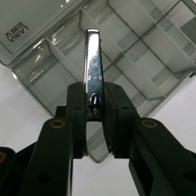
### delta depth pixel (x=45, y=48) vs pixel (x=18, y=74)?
Around 36 mm

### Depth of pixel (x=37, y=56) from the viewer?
Around 208 mm

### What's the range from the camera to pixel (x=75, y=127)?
Around 79 mm

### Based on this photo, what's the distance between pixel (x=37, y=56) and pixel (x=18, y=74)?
Around 46 mm

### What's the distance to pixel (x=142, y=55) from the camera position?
Around 231 mm

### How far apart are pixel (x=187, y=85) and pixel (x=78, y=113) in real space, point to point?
Around 204 mm

